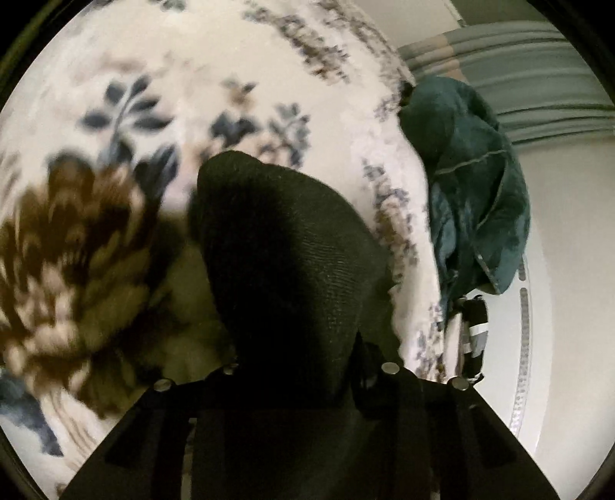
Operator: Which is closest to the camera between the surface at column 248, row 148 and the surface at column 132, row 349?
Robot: the surface at column 132, row 349
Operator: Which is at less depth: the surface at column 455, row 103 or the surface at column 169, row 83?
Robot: the surface at column 169, row 83
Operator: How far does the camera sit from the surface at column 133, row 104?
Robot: 10.8 centimeters
